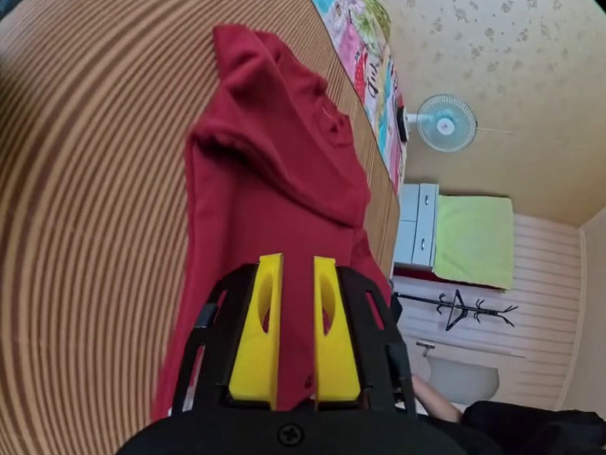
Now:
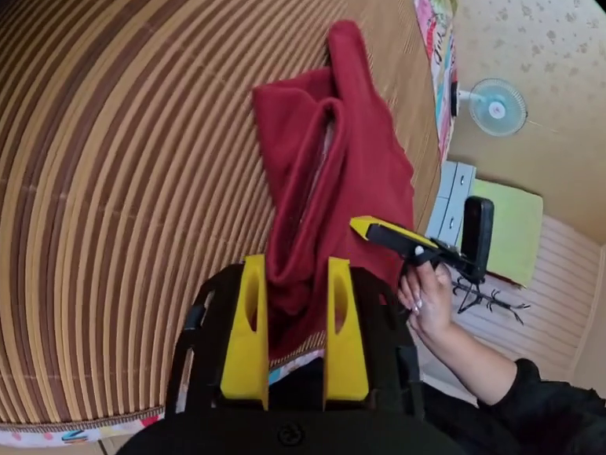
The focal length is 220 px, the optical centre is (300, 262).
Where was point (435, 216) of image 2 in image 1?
[401, 243]
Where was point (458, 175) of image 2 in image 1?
[421, 196]
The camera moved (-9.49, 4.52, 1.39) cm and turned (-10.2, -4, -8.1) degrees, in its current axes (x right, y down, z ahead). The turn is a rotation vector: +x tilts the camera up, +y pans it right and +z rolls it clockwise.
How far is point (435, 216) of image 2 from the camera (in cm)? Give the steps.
Match in image 1: (401, 243)
Lens distortion: too large to triangulate
Depth ≈ 196.4 cm
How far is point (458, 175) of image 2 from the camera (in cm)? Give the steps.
Match in image 1: (421, 196)
Lens distortion: too large to triangulate
Depth ≈ 186.5 cm
